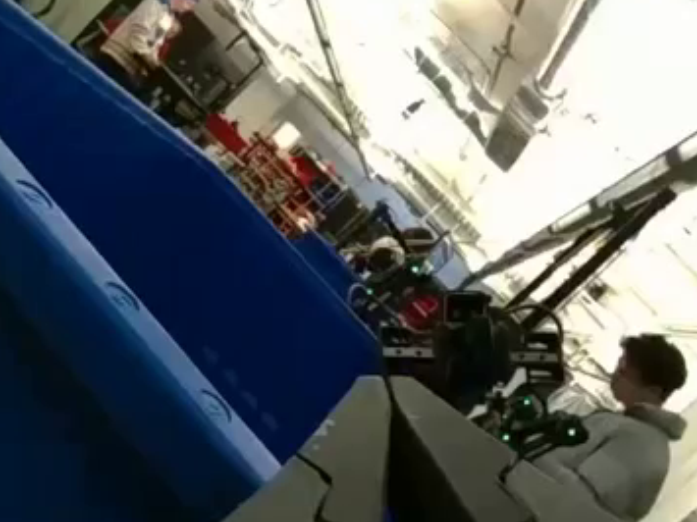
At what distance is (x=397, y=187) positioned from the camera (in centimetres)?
512.8

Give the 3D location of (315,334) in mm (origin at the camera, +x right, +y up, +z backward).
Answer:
(-32, -71, -606)

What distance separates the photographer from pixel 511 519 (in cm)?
6.0

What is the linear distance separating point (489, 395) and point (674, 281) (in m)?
4.384

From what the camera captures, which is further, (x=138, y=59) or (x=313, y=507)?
(x=138, y=59)

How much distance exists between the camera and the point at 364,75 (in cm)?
502.9

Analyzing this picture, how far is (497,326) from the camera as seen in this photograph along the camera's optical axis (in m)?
0.647

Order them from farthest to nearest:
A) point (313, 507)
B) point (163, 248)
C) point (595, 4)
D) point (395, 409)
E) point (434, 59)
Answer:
point (434, 59)
point (595, 4)
point (163, 248)
point (395, 409)
point (313, 507)

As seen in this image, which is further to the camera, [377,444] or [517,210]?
[517,210]

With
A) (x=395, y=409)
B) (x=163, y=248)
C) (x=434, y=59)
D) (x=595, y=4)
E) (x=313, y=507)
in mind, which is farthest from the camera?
(x=434, y=59)

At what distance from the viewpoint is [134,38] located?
202.68 inches

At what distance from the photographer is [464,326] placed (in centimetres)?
63.9

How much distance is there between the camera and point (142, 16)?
514.7 centimetres

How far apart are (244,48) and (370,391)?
544.0 cm

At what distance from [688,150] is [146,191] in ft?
8.379

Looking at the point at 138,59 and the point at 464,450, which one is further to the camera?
the point at 138,59

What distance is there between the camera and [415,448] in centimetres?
8.1

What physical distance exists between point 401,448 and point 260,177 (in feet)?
17.594

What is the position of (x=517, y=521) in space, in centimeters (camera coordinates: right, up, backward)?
(1.6, -2.5, -6.0)

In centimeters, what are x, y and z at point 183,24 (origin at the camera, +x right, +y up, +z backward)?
(-132.2, 188.9, -518.9)

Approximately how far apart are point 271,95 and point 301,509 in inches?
213.73

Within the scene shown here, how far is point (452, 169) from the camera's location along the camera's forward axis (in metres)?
4.952

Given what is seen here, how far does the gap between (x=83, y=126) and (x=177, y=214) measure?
0.177 metres
